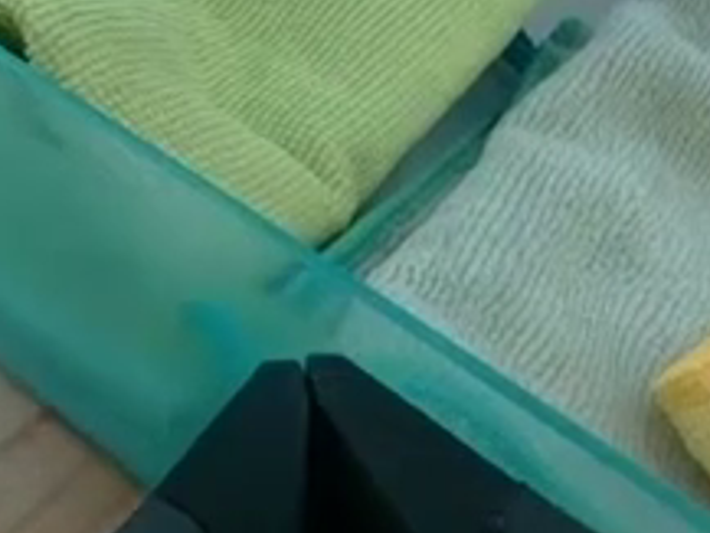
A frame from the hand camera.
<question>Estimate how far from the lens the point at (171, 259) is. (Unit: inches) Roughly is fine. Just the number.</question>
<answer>5</answer>
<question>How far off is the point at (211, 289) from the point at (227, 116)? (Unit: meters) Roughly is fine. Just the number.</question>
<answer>0.07</answer>
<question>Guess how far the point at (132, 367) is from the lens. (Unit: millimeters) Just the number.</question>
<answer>156</answer>
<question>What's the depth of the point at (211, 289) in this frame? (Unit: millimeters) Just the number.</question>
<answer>134</answer>
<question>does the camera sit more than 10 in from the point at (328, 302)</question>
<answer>no</answer>
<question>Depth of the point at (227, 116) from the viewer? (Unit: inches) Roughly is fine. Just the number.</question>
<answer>8</answer>
